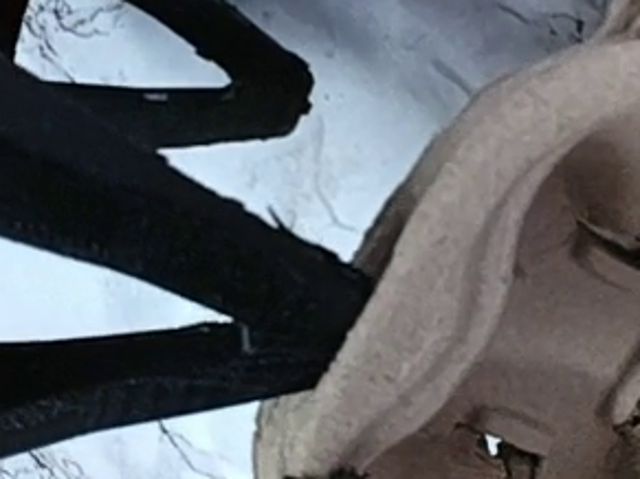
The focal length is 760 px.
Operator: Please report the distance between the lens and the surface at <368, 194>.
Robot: The depth is 6.9in.
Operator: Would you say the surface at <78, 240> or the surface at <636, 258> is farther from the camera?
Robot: I'd go with the surface at <636, 258>.
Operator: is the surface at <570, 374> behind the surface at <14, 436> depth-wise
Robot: Yep.
